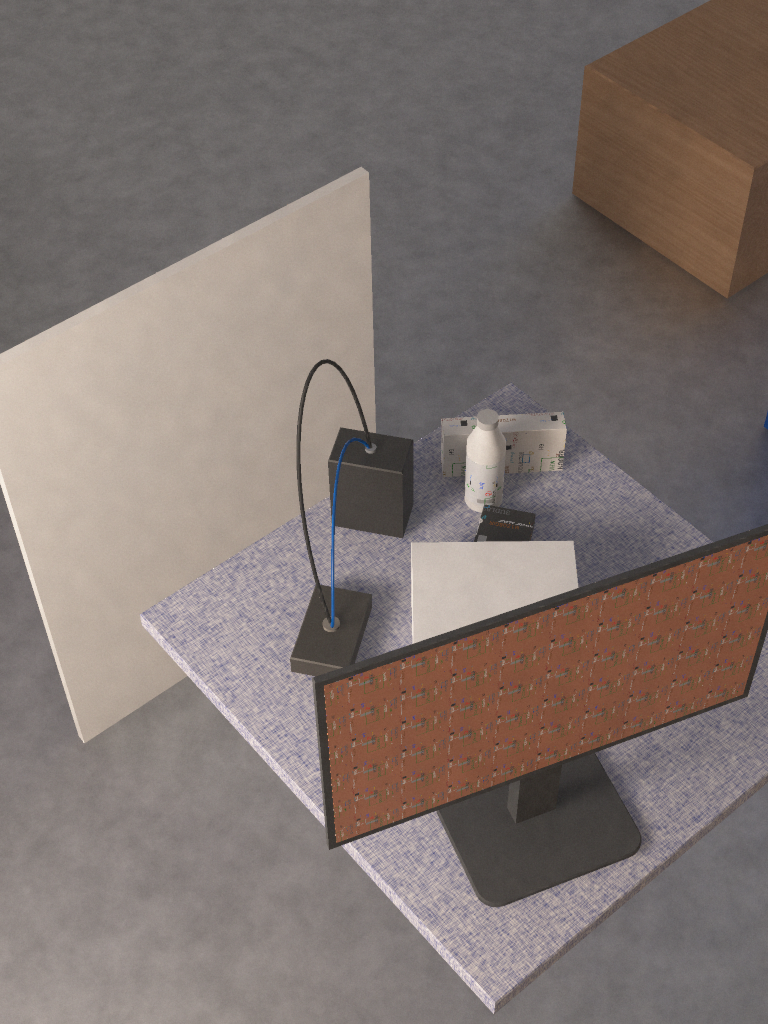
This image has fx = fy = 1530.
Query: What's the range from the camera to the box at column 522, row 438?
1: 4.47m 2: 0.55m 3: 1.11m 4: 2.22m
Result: 4: 2.22m
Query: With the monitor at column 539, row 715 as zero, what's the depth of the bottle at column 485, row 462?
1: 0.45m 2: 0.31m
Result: 1: 0.45m
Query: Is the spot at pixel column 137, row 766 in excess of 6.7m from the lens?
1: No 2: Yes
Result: 1: No
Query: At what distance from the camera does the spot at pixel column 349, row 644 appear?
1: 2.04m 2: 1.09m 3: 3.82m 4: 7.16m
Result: 1: 2.04m
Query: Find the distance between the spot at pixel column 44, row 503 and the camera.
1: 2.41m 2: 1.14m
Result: 1: 2.41m
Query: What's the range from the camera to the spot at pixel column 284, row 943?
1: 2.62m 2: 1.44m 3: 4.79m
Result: 1: 2.62m
